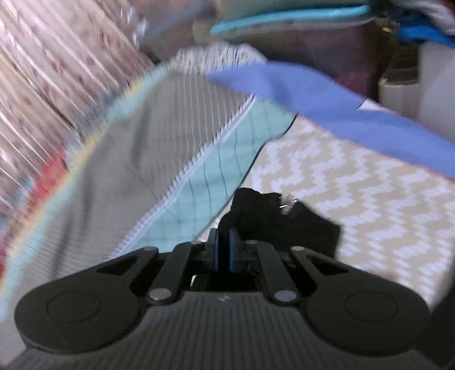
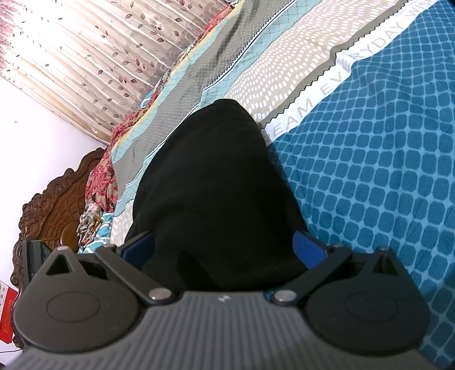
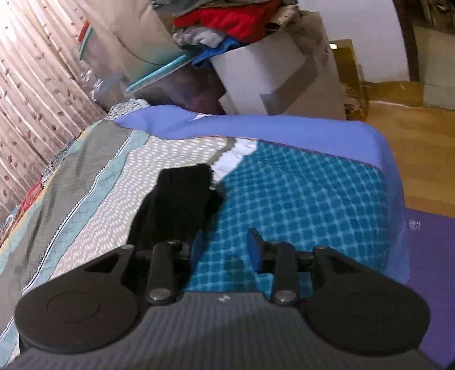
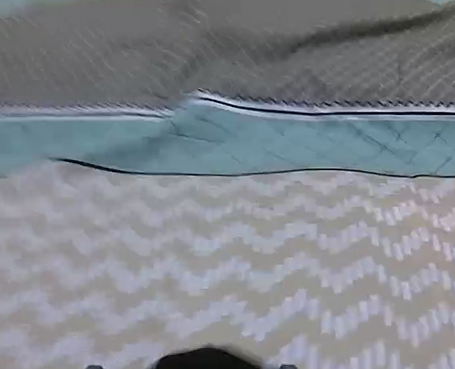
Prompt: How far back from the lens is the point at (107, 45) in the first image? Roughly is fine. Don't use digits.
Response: seventy-seven centimetres

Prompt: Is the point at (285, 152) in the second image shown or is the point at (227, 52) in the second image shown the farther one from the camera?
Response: the point at (227, 52) in the second image shown

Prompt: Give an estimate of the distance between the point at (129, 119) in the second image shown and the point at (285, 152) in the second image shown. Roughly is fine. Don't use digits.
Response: one hundred thirty-five centimetres

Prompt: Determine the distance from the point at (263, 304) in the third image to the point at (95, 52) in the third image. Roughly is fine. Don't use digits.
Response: one hundred twelve centimetres

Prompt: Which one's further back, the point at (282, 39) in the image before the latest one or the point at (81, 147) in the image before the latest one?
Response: the point at (81, 147) in the image before the latest one

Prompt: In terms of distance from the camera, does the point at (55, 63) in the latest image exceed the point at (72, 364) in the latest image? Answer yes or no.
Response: yes

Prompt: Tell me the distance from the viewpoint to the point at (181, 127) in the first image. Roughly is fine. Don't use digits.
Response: twenty-nine centimetres

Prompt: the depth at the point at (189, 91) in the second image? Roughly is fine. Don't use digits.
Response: sixty-six centimetres

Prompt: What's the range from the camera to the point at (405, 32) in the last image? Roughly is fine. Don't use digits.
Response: forty-three centimetres

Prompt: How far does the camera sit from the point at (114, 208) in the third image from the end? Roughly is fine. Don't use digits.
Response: ninety-eight centimetres

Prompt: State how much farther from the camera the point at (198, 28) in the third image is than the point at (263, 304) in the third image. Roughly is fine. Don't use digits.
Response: twenty-six centimetres

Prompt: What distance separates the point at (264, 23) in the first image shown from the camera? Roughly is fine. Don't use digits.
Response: twenty-eight centimetres

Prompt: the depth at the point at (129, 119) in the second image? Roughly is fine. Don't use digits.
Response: one hundred twenty-eight centimetres

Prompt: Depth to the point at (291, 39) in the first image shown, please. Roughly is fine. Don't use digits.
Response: twenty-nine centimetres

